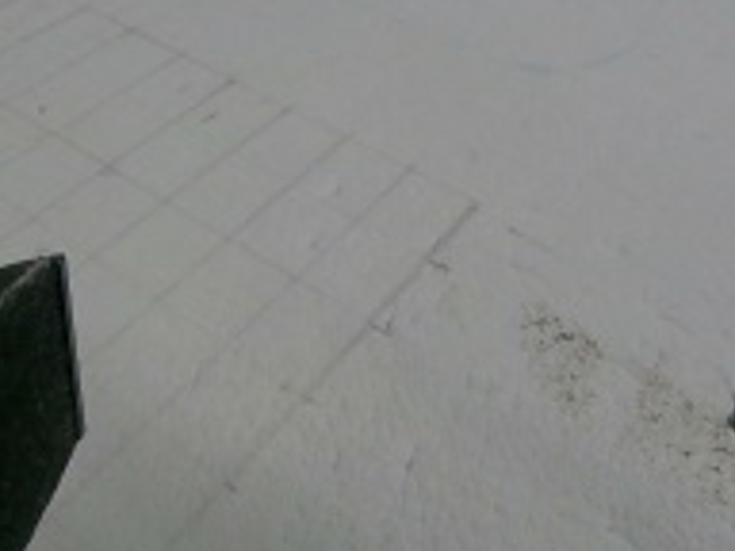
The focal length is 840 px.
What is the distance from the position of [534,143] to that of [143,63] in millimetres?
111

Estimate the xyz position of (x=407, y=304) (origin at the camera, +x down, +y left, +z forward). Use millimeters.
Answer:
(6, -8, 183)

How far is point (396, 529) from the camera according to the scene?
147mm

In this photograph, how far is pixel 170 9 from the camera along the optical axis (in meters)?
0.252

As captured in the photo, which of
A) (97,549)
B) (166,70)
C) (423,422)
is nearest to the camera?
(97,549)

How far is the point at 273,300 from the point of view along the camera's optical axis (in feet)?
0.589

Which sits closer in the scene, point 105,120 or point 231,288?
point 231,288

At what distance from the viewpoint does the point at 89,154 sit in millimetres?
204

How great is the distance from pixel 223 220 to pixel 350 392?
0.180ft

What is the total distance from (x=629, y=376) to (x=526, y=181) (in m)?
0.061

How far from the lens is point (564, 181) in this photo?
21.6 cm

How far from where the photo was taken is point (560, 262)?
19.6 cm

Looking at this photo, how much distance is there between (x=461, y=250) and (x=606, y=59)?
10.0 centimetres

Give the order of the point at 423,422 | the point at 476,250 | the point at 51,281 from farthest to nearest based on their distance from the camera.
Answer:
the point at 476,250
the point at 423,422
the point at 51,281

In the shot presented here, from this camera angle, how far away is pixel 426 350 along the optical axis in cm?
17.5

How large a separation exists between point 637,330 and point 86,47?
0.550ft

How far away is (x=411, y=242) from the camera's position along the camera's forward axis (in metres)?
0.196

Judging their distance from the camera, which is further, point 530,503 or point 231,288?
point 231,288

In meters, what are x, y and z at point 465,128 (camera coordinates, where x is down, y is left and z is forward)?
(-0.040, -0.026, 0.227)

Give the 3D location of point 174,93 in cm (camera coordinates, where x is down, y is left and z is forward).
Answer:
(-5.0, 5.3, 22.4)

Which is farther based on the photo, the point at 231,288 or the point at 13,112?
the point at 13,112

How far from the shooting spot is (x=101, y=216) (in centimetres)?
19.1

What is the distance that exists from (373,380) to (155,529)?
0.168 feet
